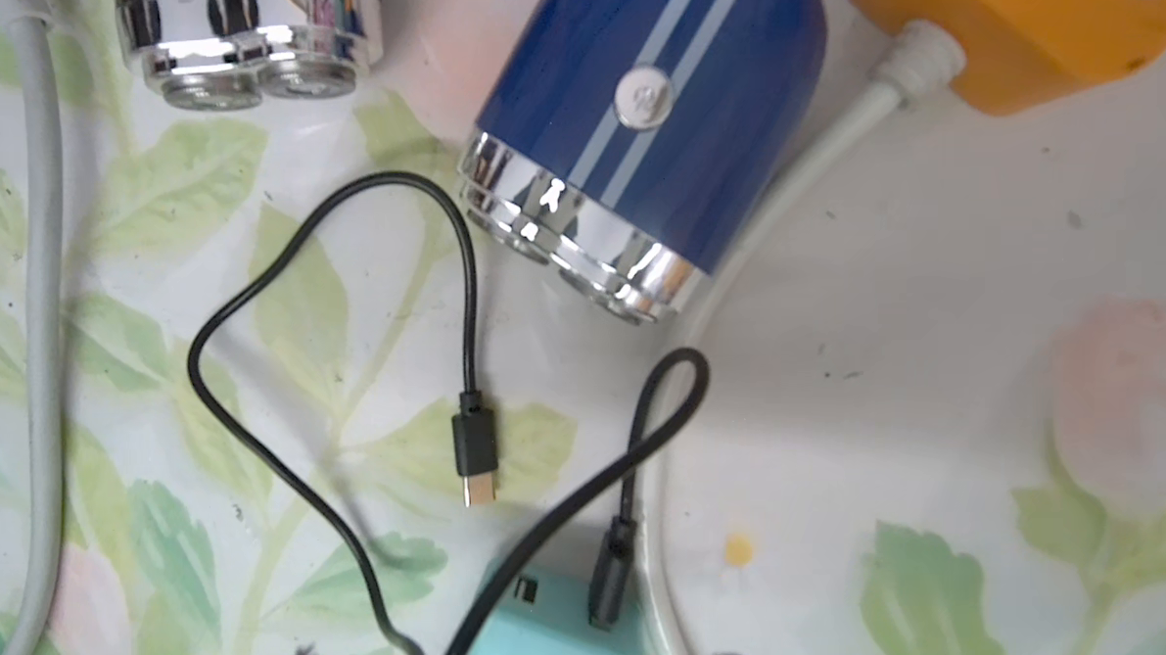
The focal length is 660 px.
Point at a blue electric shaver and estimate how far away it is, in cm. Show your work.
Position in the image: (644, 107)
Edge pixels: (527, 27), (771, 169)
Size in pixels = √((771 − 527)² + (169 − 27)²) = 282 px
Actual size ≈ 5.3 cm
Distance from the camera = focal length × actual size / size in pixels = 660 × 5.3 / 282 = 12.4 cm
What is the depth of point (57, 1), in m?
0.171
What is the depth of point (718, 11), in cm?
11.7
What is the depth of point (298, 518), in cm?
17.9
